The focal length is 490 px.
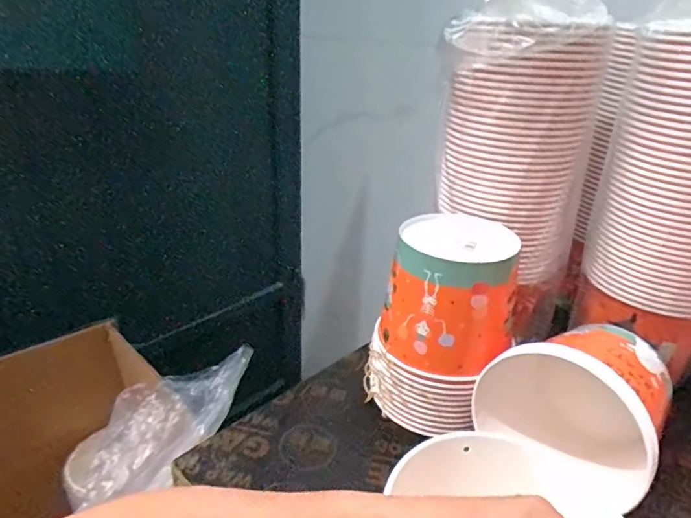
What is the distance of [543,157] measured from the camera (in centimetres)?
57.0

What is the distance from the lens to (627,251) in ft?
1.93

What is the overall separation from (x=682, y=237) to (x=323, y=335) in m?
1.26

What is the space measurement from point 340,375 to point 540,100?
41.5 cm

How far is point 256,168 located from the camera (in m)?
1.43

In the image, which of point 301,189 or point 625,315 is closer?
point 625,315

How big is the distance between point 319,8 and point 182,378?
1019 millimetres

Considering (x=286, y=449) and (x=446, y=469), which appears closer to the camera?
(x=446, y=469)

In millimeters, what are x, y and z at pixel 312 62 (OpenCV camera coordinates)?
(-96, -575, 1433)

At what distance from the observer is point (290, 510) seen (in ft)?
0.95

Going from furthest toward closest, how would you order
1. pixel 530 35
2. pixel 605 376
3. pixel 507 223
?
pixel 507 223
pixel 530 35
pixel 605 376

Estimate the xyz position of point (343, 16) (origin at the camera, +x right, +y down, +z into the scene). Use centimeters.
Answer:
(-0.5, -68.0, 137.4)

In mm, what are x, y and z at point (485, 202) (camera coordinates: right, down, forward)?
(175, -70, 610)

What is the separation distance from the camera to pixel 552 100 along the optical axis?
541 millimetres

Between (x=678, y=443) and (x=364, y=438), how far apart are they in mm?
362

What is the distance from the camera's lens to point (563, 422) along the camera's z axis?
54.5 cm

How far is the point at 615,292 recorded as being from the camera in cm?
60.6

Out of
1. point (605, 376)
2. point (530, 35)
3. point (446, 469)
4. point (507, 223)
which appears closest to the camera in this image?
point (446, 469)

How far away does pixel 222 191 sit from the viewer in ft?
4.45

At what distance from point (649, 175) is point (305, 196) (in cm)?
113.3

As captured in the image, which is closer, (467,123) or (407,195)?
(467,123)

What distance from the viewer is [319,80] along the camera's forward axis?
1413 millimetres

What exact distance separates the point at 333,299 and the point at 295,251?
20.6 centimetres
